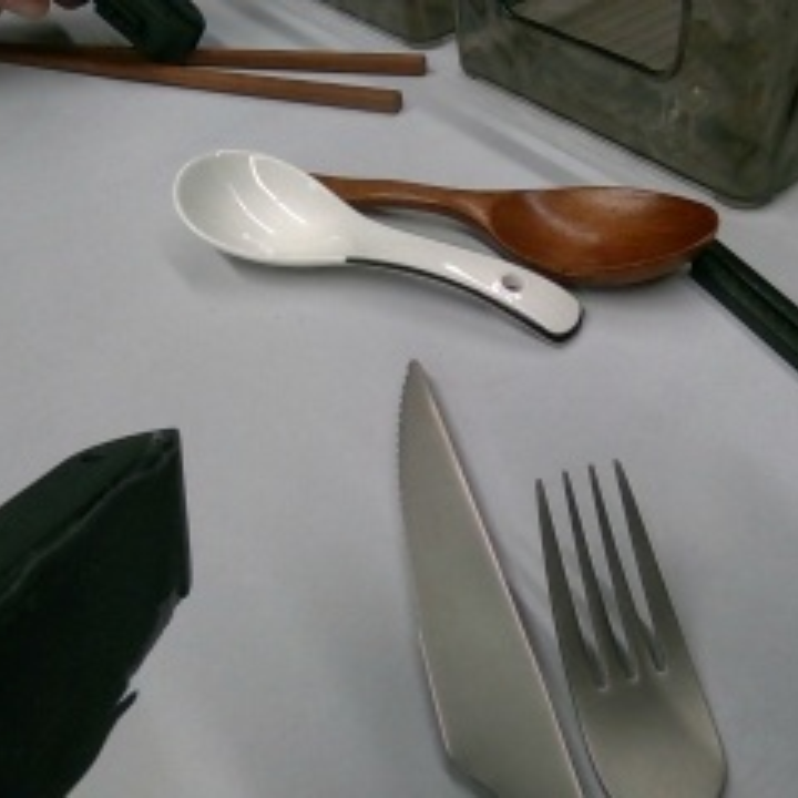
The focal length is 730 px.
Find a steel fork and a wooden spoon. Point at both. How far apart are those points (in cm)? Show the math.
Steel fork: pixel (633, 679), depth ≈ 13.5 cm
Wooden spoon: pixel (603, 237), depth ≈ 20.0 cm
Gap in the image plane ≈ 9.8 cm
Depth gap = 20.0 - 13.5 = 6.5 cm
Straight-line distance = √(gap in the image plane² + depth gap²) = √(9.8² + 6.5²) = 11.8 cm
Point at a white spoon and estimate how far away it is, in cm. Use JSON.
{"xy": [254, 207], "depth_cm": 23.0}
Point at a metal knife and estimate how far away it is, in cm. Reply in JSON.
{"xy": [503, 746], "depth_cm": 12.8}
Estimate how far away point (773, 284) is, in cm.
20.1
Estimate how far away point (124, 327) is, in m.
0.218
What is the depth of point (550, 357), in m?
0.191
